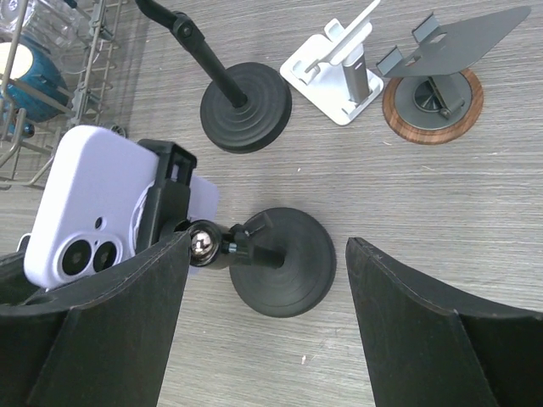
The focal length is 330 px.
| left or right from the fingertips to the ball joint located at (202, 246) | left |
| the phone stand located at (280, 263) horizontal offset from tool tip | right: 1 centimetre |
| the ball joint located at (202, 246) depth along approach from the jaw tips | 2 centimetres |
